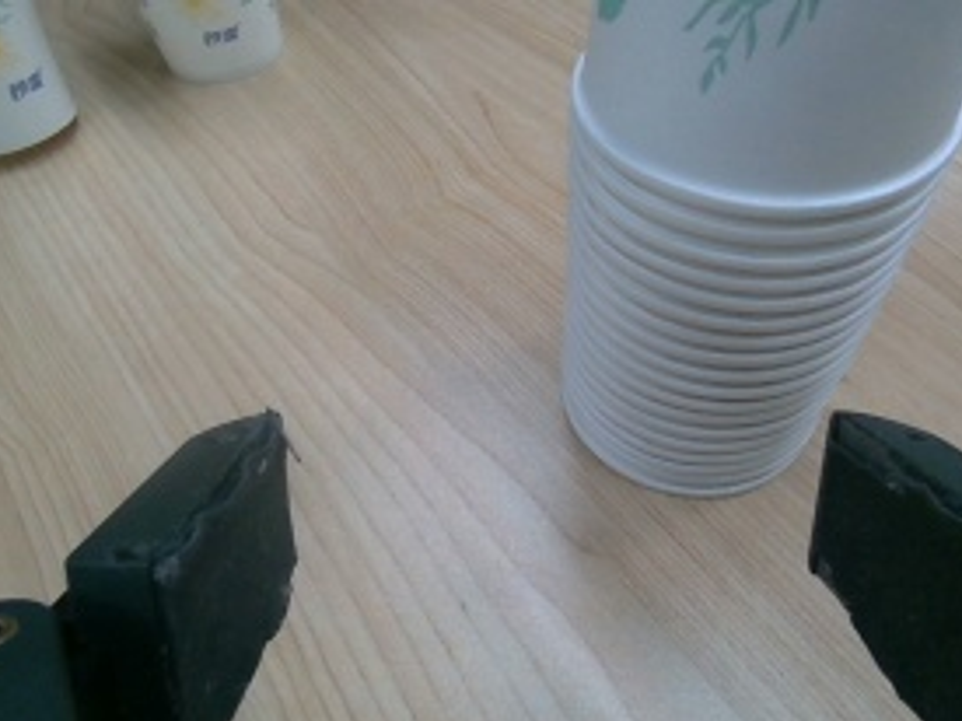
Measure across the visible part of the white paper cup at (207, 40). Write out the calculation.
Actual size ≈ 5.2 cm
Edges: (155, 40), (281, 40)
Size in pixels = 281 - 155 = 126 px
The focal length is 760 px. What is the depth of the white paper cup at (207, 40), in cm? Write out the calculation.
Depth = focal length × actual size / size in pixels = 760 × 5.2 / 126 = 31.4 cm
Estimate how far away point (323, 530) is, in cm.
20.1
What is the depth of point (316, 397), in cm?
22.7
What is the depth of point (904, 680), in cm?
8.3
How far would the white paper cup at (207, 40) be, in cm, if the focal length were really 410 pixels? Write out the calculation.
Depth = focal length × actual size / size in pixels = 410 × 5.2 / 126 = 16.9 cm
